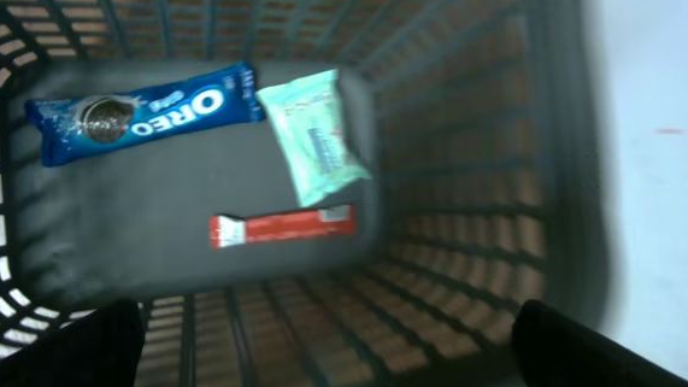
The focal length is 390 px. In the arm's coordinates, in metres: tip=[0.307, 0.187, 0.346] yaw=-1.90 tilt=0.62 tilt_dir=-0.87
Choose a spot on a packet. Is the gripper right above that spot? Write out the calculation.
Packet: at (94, 125)
Going straight down, the gripper lands at: (215, 232)
Gap right in the image ~ -0.109 m
Gap up in the image ~ 0.097 m
Image right, in the arm's axes = (cos(yaw), sin(yaw)) = (cos(-1.90), sin(-1.90)) = (-0.323, -0.946)
Image up, in the arm's axes = (-sin(yaw), cos(yaw)) = (0.946, -0.323)
Move = gap right * image right + gap up * image up = -0.109 * (-0.323, -0.946) + 0.097 * (0.946, -0.323) = (0.127, 0.072) m
Target = tip + move = (0.307, 0.187) + (0.127, 0.072) = (0.434, 0.259) m
Length of the move = sqrt(0.127**2 + 0.072**2) = 0.146 m
Lined up (within 0.02 m)? 0.146 >= 0.02, so no
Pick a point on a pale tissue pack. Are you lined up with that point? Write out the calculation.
Pale tissue pack: at (303, 103)
Going straight down, the gripper lands at: (215, 232)
Gap right in the image ~ 0.082 m
Gap up in the image ~ 0.136 m
Image right, in the arm's axes = (cos(yaw), sin(yaw)) = (cos(-1.90), sin(-1.90)) = (-0.323, -0.946)
Image up, in the arm's axes = (-sin(yaw), cos(yaw)) = (0.946, -0.323)
Move = gap right * image right + gap up * image up = 0.082 * (-0.323, -0.946) + 0.136 * (0.946, -0.323) = (0.102, -0.121) m
Target = tip + move = (0.307, 0.187) + (0.102, -0.121) = (0.409, 0.066) m
Length of the move = sqrt(0.102**2 + (-0.121)**2) = 0.158 m
Lined up (within 0.02 m)? 0.158 >= 0.02, so no
